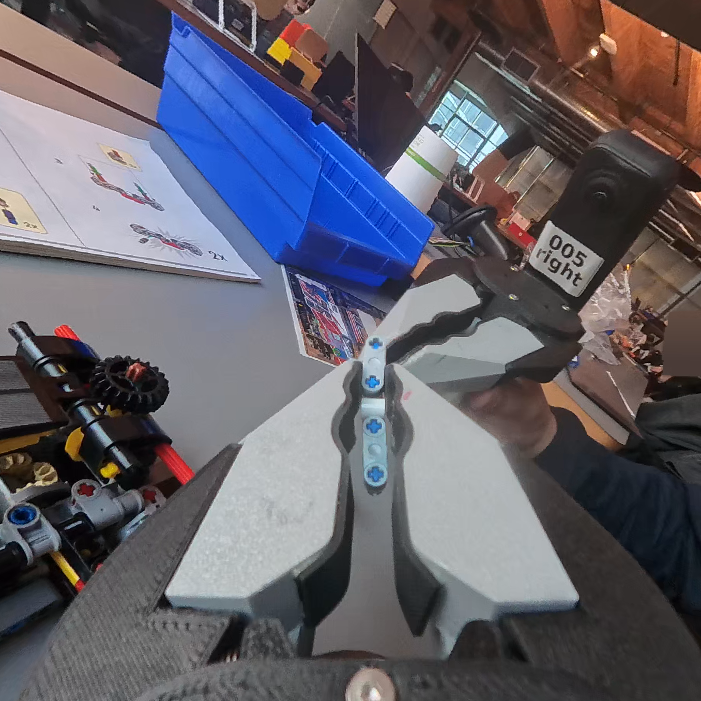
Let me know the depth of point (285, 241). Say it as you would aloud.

Sixteen inches.

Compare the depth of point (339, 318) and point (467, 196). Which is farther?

Point (467, 196).

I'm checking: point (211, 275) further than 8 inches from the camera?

Yes.

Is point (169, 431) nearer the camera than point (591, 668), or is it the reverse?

Point (591, 668).

